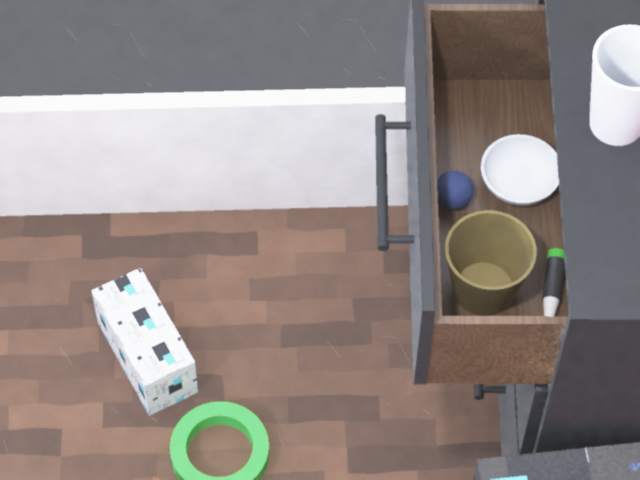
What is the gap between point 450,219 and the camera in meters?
1.927

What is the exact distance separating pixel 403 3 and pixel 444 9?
1345 mm

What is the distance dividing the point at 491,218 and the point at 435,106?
19.7cm

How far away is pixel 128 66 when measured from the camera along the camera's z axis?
3173 mm

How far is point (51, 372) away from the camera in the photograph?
7.269 feet

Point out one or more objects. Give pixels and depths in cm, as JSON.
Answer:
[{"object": "box", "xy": [145, 341], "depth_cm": 214.7}, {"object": "marker", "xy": [553, 281], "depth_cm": 187.1}]

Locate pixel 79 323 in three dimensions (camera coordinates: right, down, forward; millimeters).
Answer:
(-284, 99, 2249)

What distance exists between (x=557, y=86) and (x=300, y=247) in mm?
571

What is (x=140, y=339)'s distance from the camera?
214.9 centimetres

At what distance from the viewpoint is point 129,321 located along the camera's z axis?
2.160 m

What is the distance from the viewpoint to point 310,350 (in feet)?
7.327

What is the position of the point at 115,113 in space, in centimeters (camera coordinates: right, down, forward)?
(-23.0, -14.2, 214.1)

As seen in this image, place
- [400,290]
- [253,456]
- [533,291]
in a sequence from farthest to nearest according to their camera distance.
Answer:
[400,290] > [253,456] > [533,291]

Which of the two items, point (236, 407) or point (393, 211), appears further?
point (393, 211)

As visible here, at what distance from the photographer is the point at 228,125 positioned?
217.0 centimetres

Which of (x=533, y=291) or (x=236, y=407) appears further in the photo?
(x=236, y=407)

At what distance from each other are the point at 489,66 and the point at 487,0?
50.43 inches

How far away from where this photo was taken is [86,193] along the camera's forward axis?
2.285m
